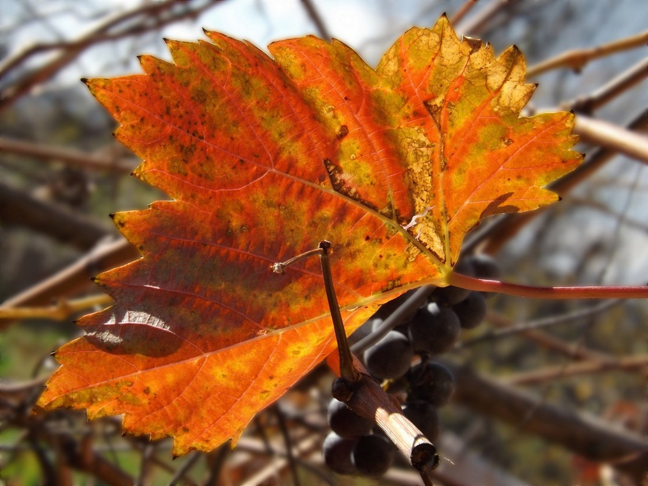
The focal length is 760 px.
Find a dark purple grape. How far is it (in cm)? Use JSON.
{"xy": [434, 329], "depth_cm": 20.9}
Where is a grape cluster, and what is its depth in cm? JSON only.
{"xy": [409, 378], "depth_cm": 22.0}
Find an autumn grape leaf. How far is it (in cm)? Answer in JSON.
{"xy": [289, 199], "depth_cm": 17.7}
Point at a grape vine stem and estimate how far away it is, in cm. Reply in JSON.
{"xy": [333, 307], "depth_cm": 15.4}
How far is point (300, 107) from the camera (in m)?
0.174
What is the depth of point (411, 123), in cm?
17.7
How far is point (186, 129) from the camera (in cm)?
17.0
